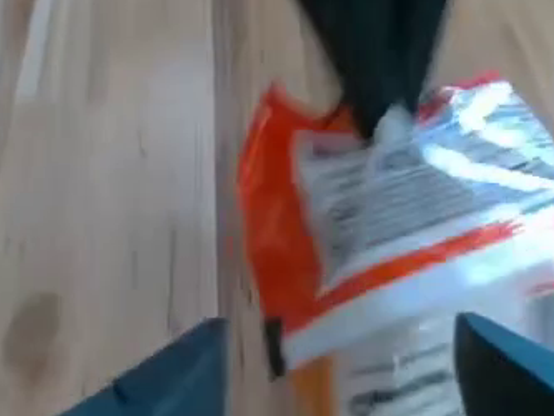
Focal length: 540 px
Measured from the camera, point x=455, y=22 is 29.2 centimetres away.
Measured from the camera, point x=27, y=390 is 18.1 centimetres away.
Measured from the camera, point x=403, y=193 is 12.5 centimetres away.
